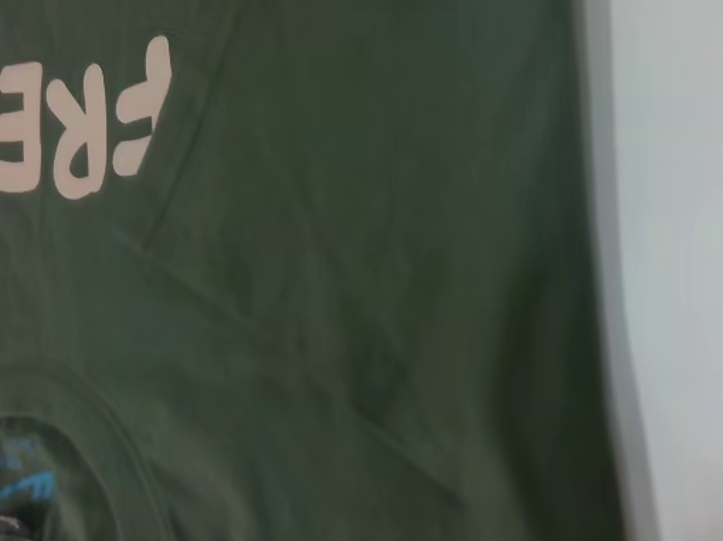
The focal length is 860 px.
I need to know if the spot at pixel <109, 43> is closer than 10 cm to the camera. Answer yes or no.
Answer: no
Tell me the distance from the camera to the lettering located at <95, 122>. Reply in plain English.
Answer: The depth at the lettering located at <95, 122> is 33.2 cm.
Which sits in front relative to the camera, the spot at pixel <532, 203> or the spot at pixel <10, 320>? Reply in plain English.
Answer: Out of the spot at pixel <532, 203> and the spot at pixel <10, 320>, closest to the camera is the spot at pixel <532, 203>.
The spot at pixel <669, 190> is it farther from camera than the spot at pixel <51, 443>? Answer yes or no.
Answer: no
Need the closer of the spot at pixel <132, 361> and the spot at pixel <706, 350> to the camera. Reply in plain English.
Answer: When the spot at pixel <132, 361> and the spot at pixel <706, 350> are compared by distance to the camera, the closer is the spot at pixel <706, 350>.
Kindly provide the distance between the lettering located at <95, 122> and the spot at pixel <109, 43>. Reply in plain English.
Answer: The lettering located at <95, 122> and the spot at pixel <109, 43> sit about 3.0 cm from each other.
